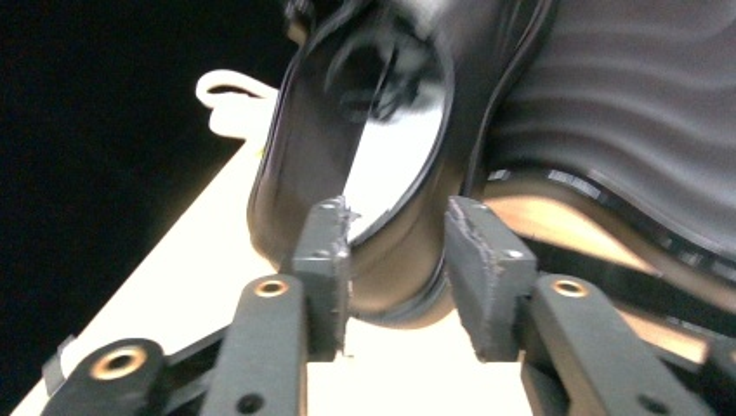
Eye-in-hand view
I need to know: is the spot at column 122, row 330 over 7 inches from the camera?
Yes
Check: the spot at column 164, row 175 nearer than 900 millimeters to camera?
No
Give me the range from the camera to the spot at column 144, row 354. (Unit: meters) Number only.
0.06
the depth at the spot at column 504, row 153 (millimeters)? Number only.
210
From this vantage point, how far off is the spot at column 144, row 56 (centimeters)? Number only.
99
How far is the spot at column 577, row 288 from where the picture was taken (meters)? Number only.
0.07
